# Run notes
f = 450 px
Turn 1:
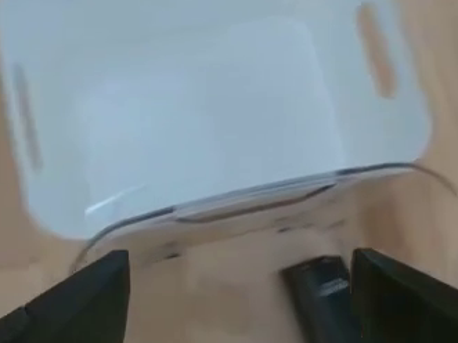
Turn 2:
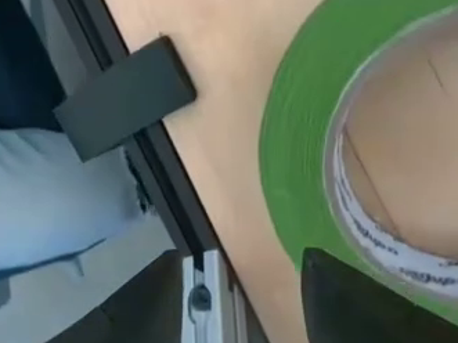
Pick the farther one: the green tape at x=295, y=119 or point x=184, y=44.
Point x=184, y=44, it's more distant.
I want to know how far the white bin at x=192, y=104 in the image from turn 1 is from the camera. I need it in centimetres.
About 29.1 cm.
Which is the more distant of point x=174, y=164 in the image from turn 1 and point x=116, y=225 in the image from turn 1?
Point x=174, y=164 in the image from turn 1, I'd say.
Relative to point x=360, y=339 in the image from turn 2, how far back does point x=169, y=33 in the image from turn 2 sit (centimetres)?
By about 8.7 cm.
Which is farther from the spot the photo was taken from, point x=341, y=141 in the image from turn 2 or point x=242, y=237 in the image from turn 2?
The more distant is point x=242, y=237 in the image from turn 2.
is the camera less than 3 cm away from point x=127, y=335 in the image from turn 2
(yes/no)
no
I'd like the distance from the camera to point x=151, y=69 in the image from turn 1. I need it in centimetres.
The camera is 29.3 cm from point x=151, y=69 in the image from turn 1.
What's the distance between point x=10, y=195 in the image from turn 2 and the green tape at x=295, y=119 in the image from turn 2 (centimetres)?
It comes to 21.8 cm.
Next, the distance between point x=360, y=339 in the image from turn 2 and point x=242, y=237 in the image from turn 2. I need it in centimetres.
I'd say 10.5 cm.
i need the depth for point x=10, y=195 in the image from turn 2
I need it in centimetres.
Around 27.8 cm.
